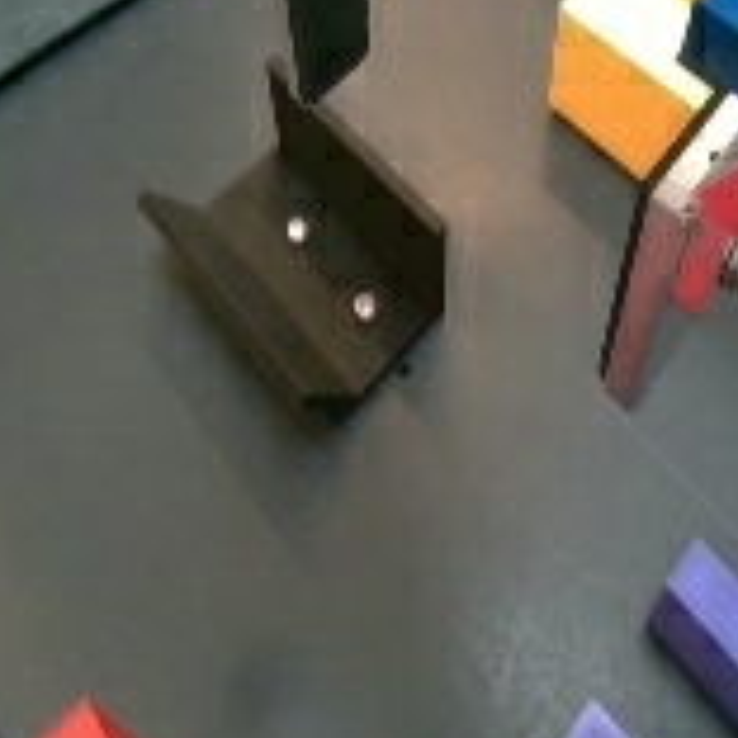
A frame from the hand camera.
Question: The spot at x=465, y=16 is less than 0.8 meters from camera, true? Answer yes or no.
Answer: Yes

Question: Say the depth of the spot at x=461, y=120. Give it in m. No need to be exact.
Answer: ~0.41 meters

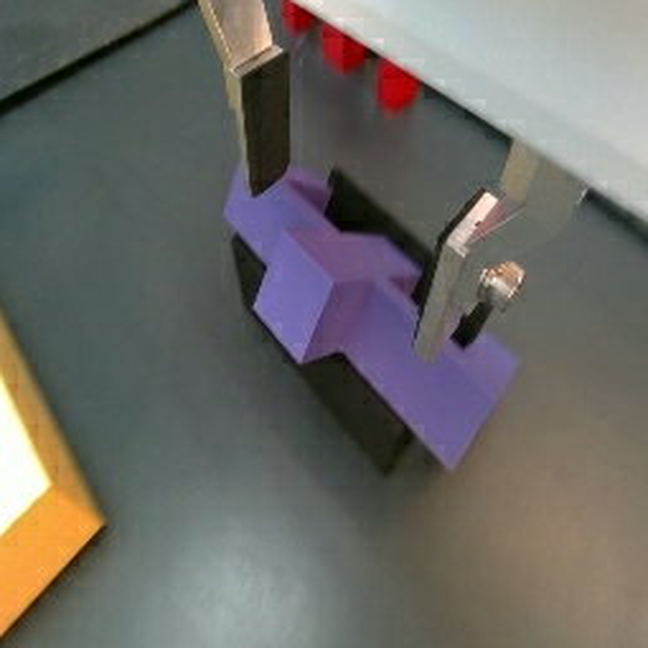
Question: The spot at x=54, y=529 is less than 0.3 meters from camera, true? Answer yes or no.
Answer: Yes

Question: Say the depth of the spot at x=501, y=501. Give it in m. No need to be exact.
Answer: ~0.21 meters

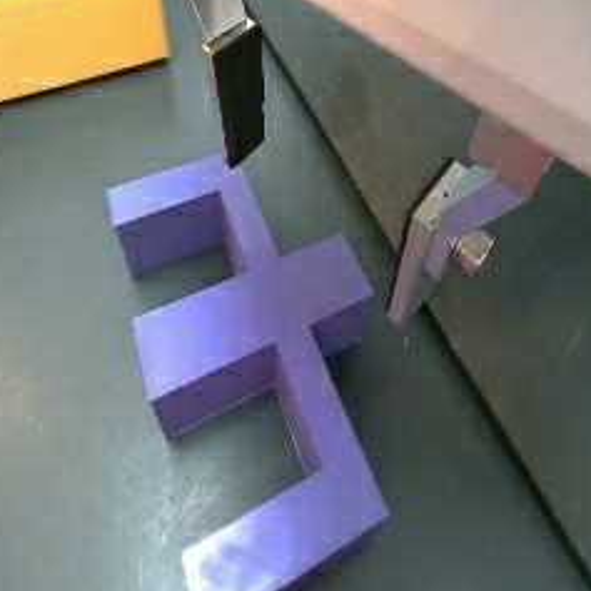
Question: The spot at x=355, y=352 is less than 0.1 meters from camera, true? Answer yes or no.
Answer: No

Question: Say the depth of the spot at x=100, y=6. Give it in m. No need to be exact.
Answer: ~0.26 meters

